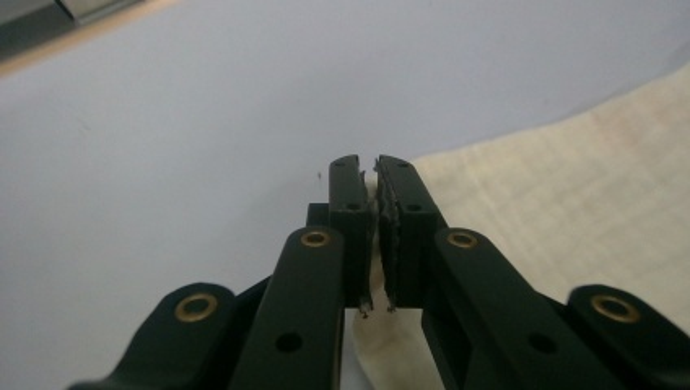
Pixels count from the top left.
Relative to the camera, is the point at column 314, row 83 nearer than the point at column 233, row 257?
no
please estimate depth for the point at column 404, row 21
around 16.2 cm
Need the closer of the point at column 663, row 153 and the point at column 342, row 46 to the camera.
the point at column 663, row 153
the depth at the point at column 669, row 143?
around 12.6 cm
